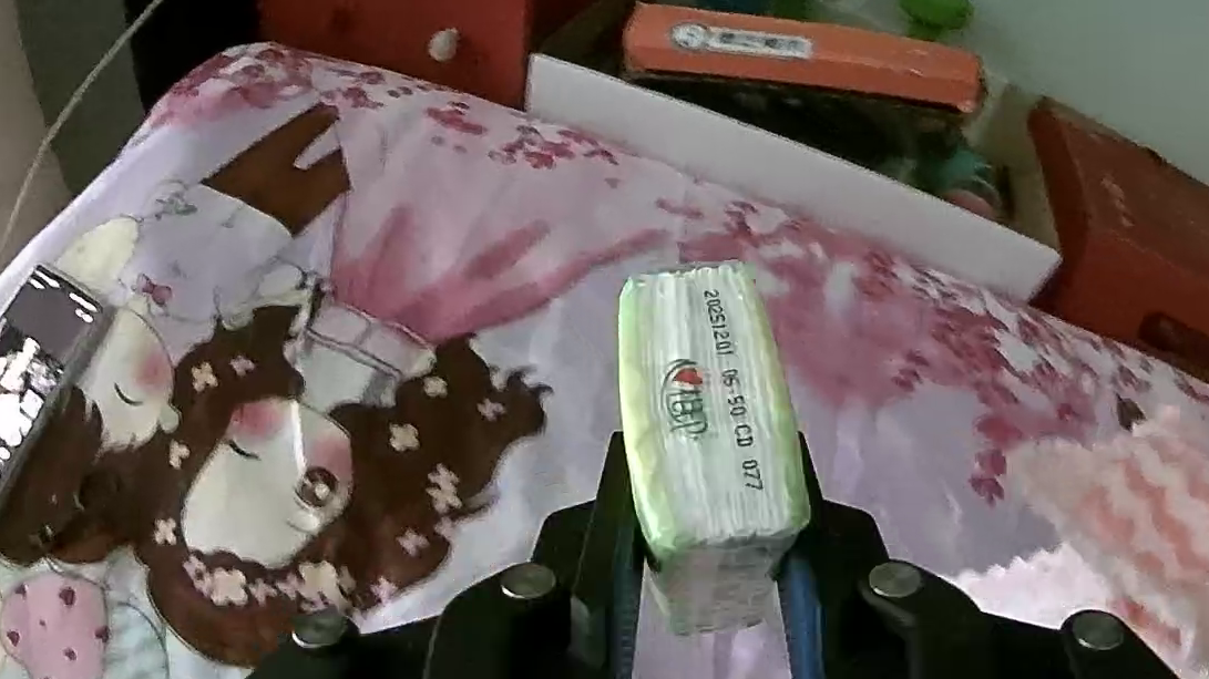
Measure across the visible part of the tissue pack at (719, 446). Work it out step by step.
Physical span ≈ 2.4 cm
Opposite edges: (627, 464), (798, 432)
Span in the image = √((798 - 627)² + (464 - 432)²) = 174 px
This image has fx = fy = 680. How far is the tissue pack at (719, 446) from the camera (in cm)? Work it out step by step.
Distance = focal length × physical span / span in the image = 680 × 2.4 / 174 = 9.4 cm
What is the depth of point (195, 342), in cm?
26.5
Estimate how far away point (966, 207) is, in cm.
57.1
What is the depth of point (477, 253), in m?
0.363
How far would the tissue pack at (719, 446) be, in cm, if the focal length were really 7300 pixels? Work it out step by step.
Distance = focal length × physical span / span in the image = 7300 × 2.4 / 174 = 100.7 cm
